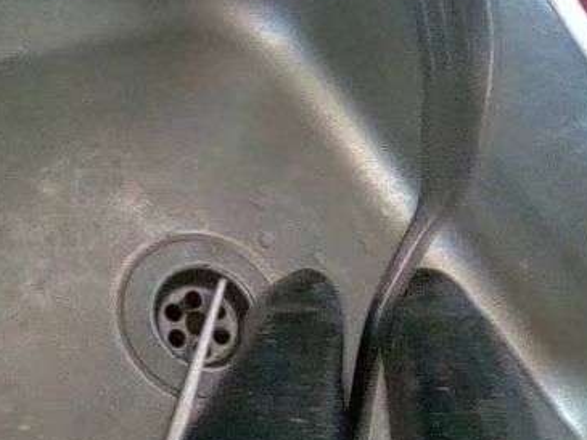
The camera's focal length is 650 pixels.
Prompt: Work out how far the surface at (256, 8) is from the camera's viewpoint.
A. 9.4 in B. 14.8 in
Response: B. 14.8 in

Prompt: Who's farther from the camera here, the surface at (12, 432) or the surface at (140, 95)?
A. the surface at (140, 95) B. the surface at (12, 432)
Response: A. the surface at (140, 95)

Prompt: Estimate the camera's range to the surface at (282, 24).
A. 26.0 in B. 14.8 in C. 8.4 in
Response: B. 14.8 in

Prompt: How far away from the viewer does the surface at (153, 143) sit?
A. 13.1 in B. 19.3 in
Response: A. 13.1 in

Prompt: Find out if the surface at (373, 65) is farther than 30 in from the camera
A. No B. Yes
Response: A. No

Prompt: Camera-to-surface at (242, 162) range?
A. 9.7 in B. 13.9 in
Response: B. 13.9 in

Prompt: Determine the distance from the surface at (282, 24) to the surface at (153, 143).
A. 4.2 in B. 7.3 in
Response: A. 4.2 in

